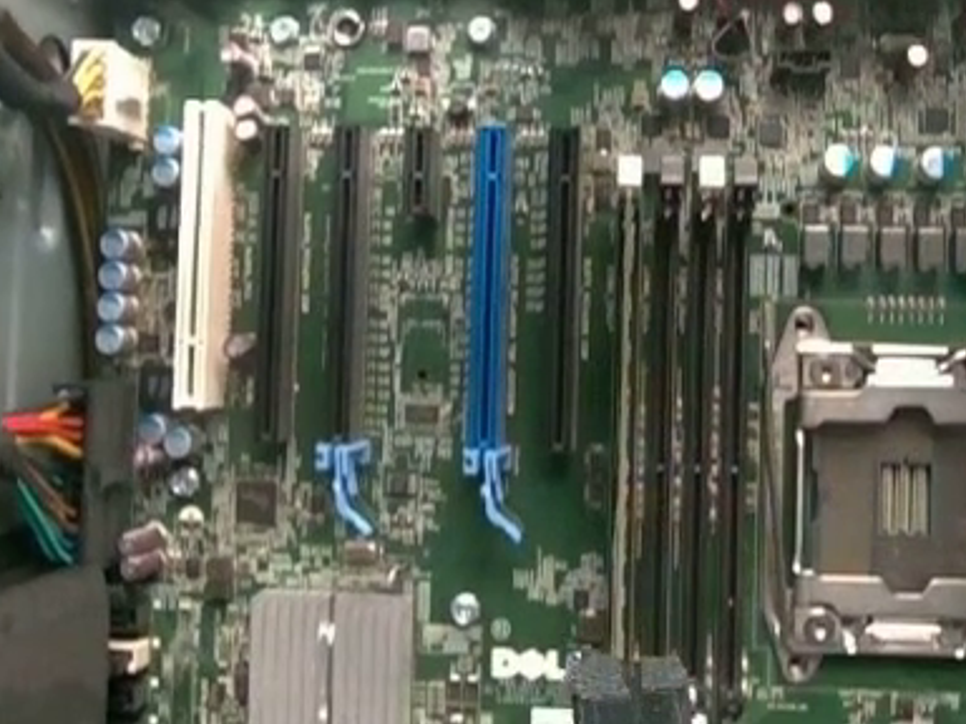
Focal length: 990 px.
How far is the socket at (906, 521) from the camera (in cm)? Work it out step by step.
Real size ~ 8.5 cm
Edges: (906, 345), (906, 657)
Size in pixels = 657 - 345 = 312 px
Distance from the camera = focal length * real size / size in pixels = 990 * 8.5 / 312 = 27.0 cm
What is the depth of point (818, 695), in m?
0.28
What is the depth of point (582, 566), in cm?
28.0
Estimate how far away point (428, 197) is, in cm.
27.8
